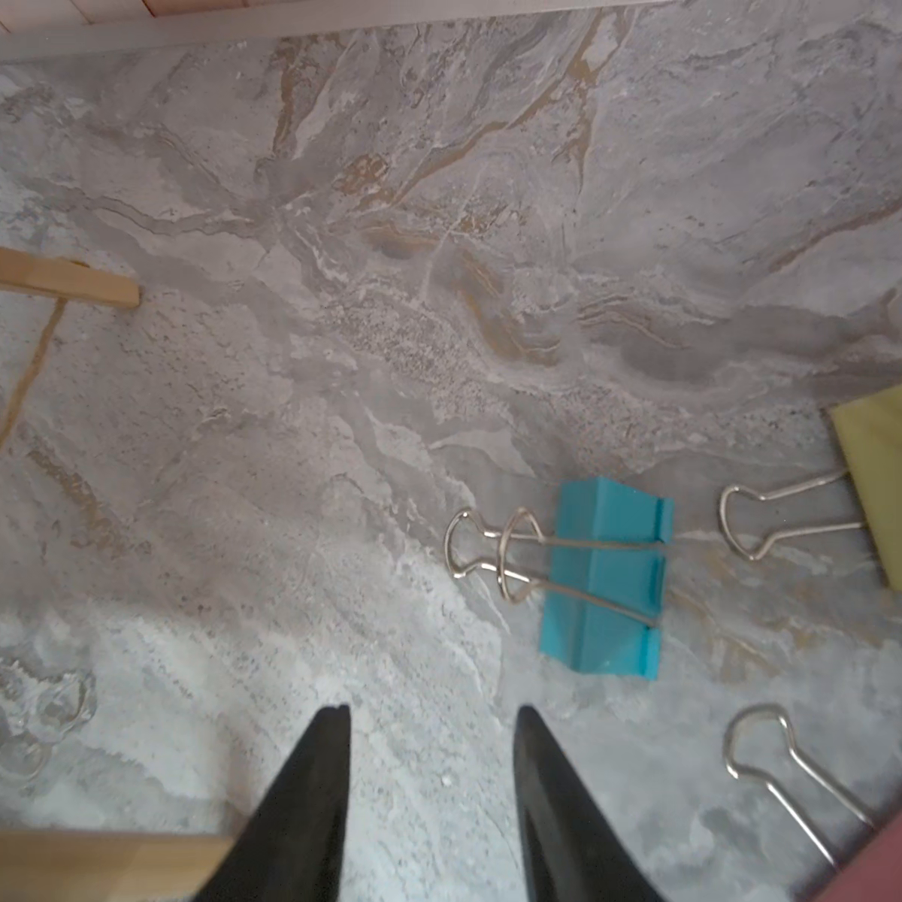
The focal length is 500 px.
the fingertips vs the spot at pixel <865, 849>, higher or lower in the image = higher
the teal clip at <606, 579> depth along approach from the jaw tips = 4.9 cm
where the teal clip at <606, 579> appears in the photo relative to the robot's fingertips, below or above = above
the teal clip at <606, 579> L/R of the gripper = right
